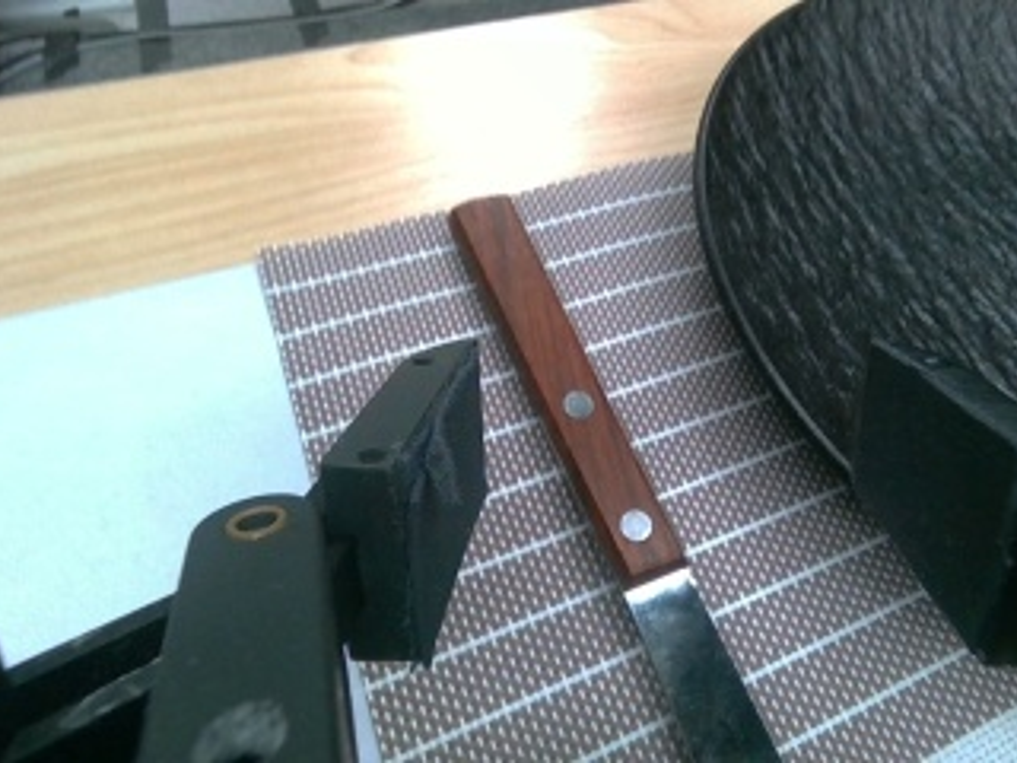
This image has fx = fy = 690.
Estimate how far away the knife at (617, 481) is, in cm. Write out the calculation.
Actual size: about 1.2 cm
Edges: (583, 498), (641, 471)
Size in the image = sqrt((641 - 583)^2 + (498 - 471)^2) = 64 px
Distance from the camera = focal length * actual size / size in the image = 690 * 1.2 / 64 = 12.9 cm
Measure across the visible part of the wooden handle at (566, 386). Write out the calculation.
Actual size: about 1.3 cm
Edges: (534, 403), (591, 375)
Size in the image = sqrt((591 - 534)^2 + (403 - 375)^2) = 64 px
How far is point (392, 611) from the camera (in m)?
0.074
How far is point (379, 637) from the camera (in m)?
0.075
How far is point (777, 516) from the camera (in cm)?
14.5
